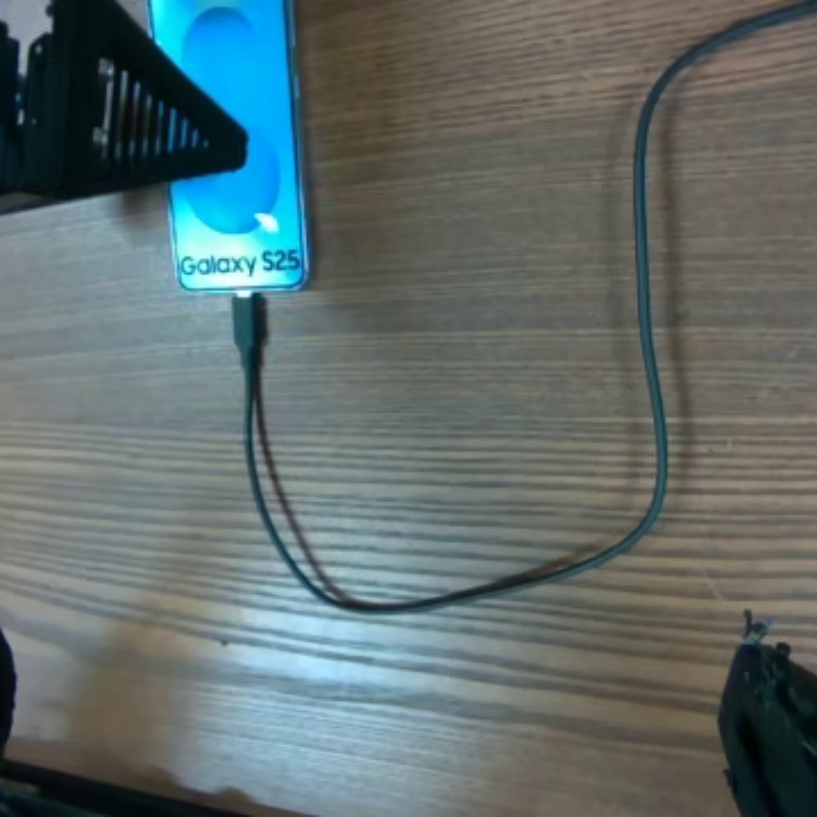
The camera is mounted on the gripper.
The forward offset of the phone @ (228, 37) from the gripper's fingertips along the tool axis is 27.9 centimetres.
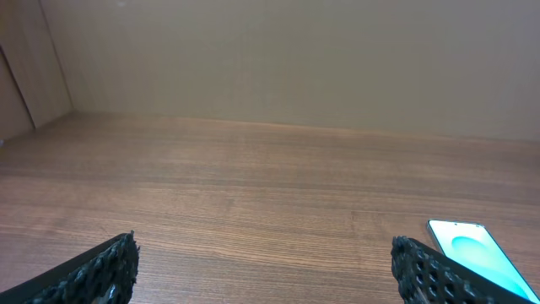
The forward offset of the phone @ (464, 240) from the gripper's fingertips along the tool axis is 17.6 centimetres.
